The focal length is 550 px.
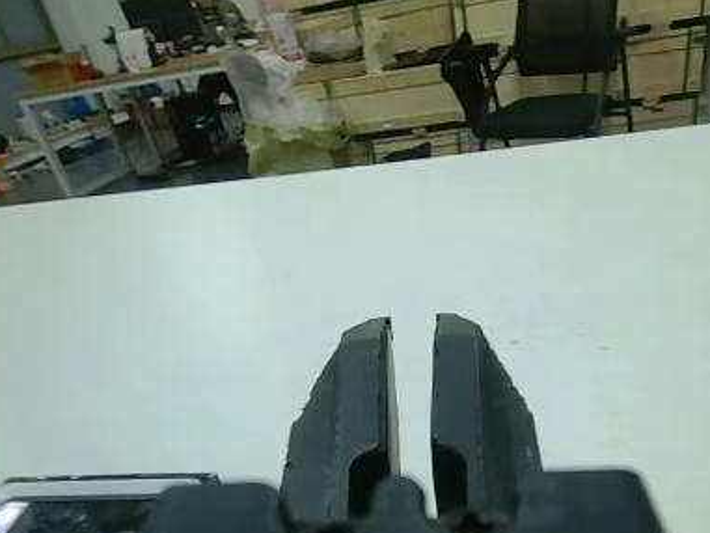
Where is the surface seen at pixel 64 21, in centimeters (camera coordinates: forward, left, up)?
(495.3, 227.0, 189.7)

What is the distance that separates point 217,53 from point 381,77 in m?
1.28

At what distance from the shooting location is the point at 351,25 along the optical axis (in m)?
3.14

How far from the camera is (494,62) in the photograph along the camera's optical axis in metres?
2.52

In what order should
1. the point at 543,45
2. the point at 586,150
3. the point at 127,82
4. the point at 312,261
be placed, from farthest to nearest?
1. the point at 127,82
2. the point at 543,45
3. the point at 586,150
4. the point at 312,261

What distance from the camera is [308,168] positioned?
105.26 inches

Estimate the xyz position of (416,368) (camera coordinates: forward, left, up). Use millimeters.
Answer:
(305, -34, -57)

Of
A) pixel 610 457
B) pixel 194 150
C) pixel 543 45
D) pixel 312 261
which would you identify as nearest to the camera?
pixel 610 457

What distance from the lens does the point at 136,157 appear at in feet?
14.88

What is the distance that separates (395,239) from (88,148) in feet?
16.17

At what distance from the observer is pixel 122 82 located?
11.897ft

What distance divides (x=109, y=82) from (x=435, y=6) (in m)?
2.03

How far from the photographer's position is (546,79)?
100.33 inches

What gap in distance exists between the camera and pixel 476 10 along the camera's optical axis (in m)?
2.65

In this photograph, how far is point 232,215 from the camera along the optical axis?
63.9 cm

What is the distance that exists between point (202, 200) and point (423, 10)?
2.60 meters

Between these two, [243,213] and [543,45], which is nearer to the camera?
[243,213]

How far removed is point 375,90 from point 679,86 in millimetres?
1379

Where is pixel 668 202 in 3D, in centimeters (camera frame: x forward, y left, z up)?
(43.8, -25.4, 5.3)

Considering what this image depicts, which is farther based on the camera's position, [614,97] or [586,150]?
[614,97]

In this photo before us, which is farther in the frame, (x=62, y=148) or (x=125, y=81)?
(x=62, y=148)

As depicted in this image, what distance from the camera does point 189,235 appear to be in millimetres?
604

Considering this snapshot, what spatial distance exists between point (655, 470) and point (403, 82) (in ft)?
8.80
